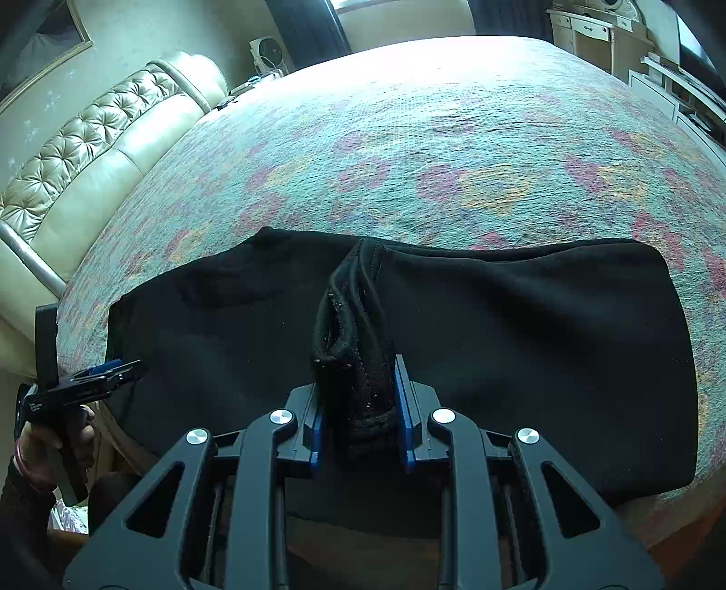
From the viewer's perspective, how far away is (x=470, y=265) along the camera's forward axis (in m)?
0.165

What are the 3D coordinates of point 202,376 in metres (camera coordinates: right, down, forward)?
(-0.136, 0.070, 0.203)

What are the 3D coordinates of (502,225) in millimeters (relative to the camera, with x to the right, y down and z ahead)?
(120, -58, 211)

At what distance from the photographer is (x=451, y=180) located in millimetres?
261

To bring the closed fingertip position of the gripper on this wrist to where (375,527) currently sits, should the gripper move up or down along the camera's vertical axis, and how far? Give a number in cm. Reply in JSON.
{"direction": "down", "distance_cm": 9.4}

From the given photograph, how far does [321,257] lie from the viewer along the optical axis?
23.0 centimetres

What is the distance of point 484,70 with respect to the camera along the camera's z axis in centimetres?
46.7

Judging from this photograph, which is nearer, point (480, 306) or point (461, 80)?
point (480, 306)

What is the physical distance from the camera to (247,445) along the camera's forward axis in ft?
0.198

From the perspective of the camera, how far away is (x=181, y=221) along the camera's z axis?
425 mm

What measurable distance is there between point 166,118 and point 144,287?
53.20 inches

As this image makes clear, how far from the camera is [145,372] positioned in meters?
0.222

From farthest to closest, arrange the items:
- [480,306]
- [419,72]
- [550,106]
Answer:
[419,72], [550,106], [480,306]

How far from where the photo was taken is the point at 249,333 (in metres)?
0.214

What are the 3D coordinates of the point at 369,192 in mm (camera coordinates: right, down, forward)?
(8, -108, 285)

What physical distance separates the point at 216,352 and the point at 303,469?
187 mm

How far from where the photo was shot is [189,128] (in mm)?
1120

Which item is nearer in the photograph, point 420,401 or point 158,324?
point 420,401

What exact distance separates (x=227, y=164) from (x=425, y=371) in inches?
23.17

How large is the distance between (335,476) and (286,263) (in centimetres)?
17.6

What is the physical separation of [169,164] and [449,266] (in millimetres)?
1165

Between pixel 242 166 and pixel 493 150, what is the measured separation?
0.436m

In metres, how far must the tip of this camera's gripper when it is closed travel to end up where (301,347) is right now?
0.077

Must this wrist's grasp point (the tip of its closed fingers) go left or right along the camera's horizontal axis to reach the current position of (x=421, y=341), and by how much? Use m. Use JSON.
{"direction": "right", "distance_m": 0.033}

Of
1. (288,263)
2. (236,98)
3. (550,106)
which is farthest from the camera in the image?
(236,98)

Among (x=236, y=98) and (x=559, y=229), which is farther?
(x=236, y=98)

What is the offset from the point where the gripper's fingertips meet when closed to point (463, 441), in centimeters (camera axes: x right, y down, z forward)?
(2.5, 0.2, -6.7)
